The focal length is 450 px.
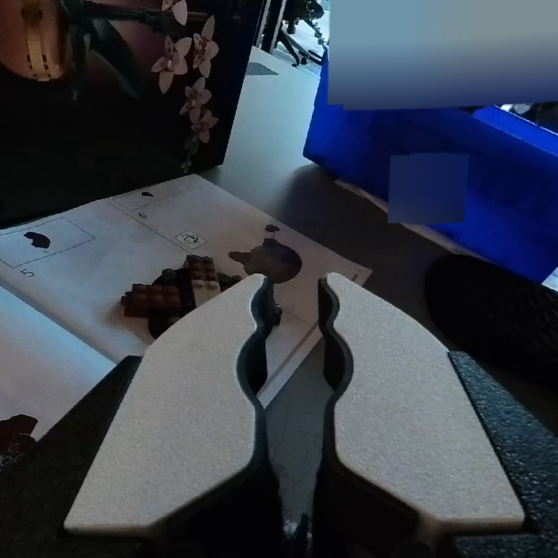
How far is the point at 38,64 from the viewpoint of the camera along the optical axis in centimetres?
23.0

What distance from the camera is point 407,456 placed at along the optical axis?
0.070 metres

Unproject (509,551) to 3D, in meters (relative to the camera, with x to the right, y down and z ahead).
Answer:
(0.031, 0.037, 0.056)

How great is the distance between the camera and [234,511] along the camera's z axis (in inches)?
2.67

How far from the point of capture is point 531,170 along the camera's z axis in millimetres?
363

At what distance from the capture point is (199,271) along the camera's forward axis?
26.3cm

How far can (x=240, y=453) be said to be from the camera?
0.072m

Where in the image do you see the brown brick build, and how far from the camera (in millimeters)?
(177, 287), 253 millimeters

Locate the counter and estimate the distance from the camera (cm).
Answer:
(270, 132), 53.1 cm

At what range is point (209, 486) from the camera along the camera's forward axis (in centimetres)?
6.7

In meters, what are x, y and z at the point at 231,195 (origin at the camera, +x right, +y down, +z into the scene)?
(-0.038, -0.066, 0.379)

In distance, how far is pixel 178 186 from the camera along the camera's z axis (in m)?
0.362
